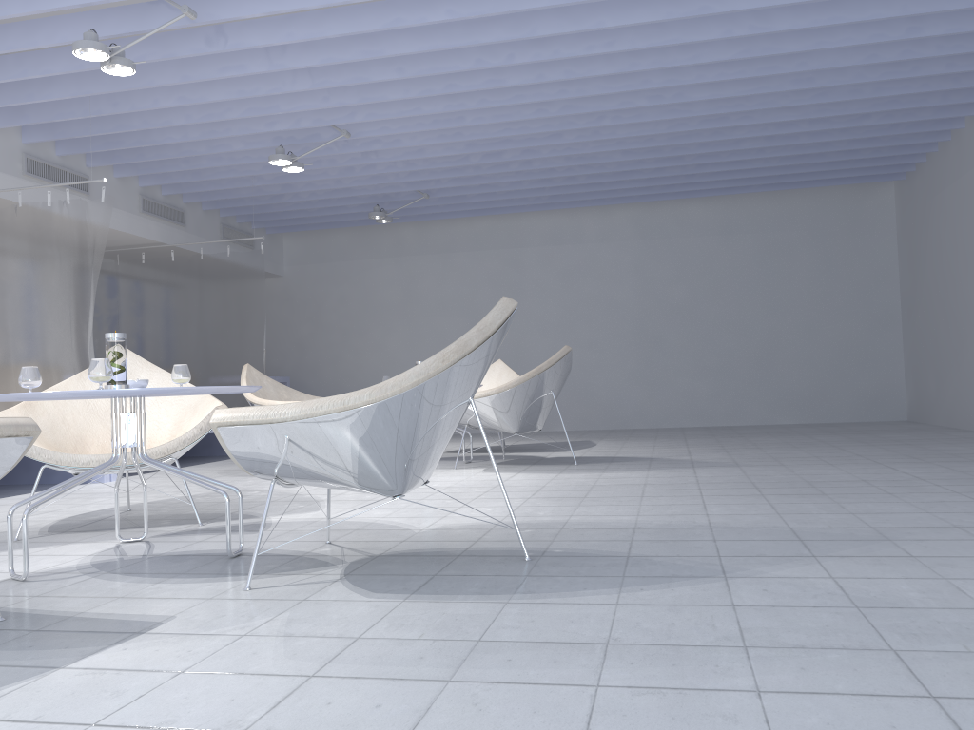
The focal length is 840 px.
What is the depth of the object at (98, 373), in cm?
243.5
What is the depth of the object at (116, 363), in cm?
269.4
